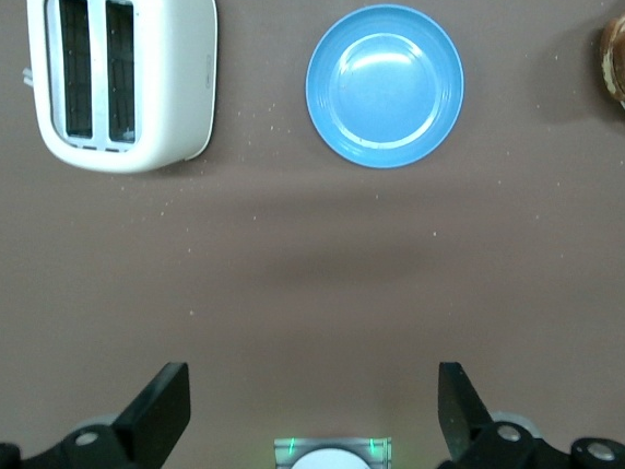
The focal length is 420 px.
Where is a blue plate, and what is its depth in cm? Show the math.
Location: (386, 80)
Opposite edges: (328, 143), (442, 29)
Span in pixels = √((442 - 328)² + (143 - 29)²) = 161 px
Real span ≈ 19.6 cm
Distance from the camera = focal length · real span / span in pixels = 420 · 19.6 / 161 = 51.1 cm
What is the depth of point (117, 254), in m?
0.61
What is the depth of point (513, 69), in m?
0.55
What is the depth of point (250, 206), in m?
0.59
